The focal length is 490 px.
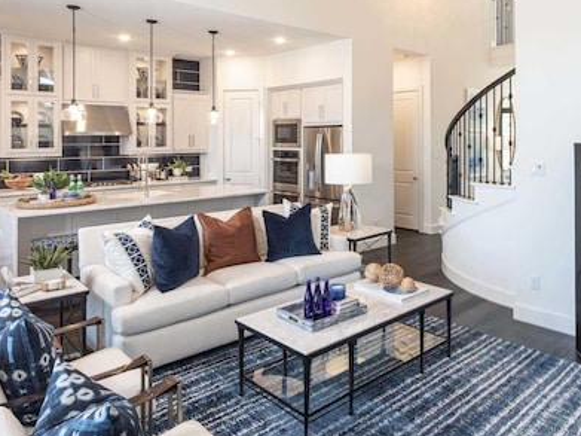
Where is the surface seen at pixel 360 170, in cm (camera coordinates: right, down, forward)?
(76, -51, 519)

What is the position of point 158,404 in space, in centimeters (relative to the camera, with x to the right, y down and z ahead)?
(-78, 111, 308)

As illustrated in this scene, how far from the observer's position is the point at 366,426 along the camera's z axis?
9.04ft

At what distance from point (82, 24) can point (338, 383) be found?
5.36 metres

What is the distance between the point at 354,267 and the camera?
4.85 meters

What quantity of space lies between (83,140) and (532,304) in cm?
676

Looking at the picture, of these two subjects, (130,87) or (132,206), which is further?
(130,87)

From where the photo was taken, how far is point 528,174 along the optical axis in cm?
395

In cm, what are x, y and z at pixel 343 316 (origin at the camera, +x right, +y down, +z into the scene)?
(35, 62, 308)

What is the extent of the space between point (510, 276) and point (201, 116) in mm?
5947

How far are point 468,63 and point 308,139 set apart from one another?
3.57m

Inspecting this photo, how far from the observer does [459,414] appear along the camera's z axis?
9.15ft

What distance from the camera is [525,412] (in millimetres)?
2753

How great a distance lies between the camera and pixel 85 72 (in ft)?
24.5

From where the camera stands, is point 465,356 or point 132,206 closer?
point 465,356

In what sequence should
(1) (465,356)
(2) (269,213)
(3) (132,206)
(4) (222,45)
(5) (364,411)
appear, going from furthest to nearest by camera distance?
1. (4) (222,45)
2. (3) (132,206)
3. (2) (269,213)
4. (1) (465,356)
5. (5) (364,411)

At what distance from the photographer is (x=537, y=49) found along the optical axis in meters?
3.82

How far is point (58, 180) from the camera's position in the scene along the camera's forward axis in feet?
18.8

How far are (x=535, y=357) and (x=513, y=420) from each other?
941 millimetres

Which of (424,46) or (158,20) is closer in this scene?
(158,20)

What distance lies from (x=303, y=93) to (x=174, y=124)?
90.2 inches

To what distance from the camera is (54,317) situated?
15.6ft

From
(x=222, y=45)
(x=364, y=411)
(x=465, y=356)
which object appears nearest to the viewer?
(x=364, y=411)
